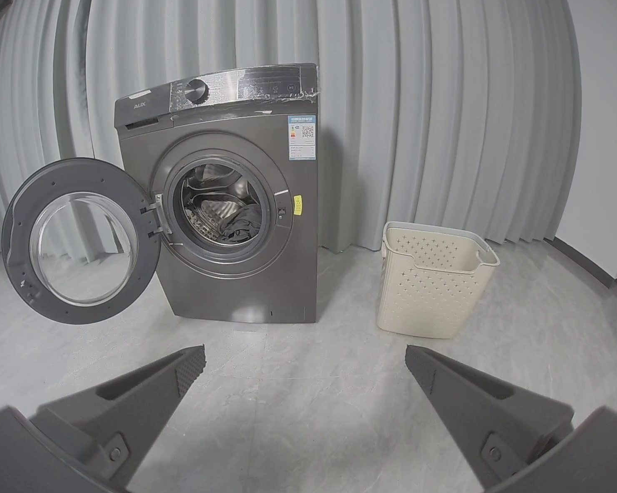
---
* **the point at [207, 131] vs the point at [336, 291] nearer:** The point at [207, 131]
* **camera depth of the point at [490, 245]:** 130.3 cm
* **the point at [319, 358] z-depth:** 68.2 cm
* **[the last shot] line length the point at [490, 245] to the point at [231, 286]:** 170.4 cm
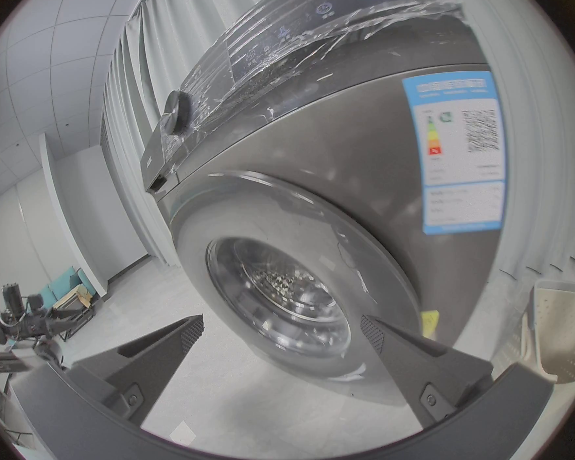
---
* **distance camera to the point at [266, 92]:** 11.6 cm
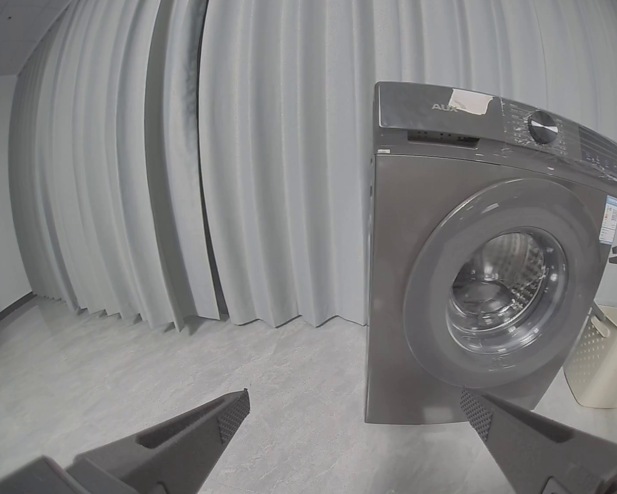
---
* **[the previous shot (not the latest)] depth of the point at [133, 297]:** 156.0 cm
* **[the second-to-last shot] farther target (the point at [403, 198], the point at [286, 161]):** The point at [286, 161]
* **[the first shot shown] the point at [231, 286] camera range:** 71.2 cm
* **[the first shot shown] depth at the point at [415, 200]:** 116.0 cm
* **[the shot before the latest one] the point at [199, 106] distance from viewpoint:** 15.4 cm
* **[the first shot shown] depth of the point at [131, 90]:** 78.8 cm
